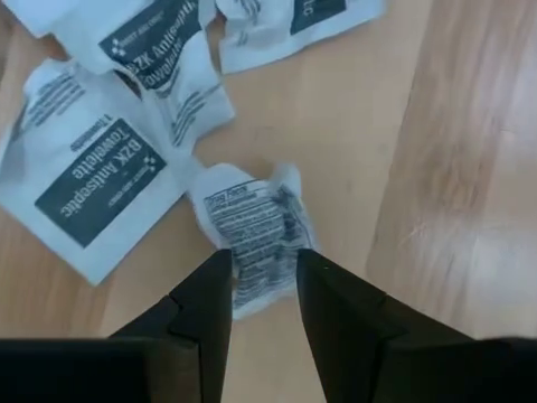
Operator: how far away is the white printed paper packet @ (78, 175) from the camera in this shot
a) 15.3 cm
b) 10.7 cm
Robot: b) 10.7 cm
Operator: Does the white printed paper packet @ (78, 175) stretch wider than 10 cm?
a) Yes
b) No
Robot: b) No
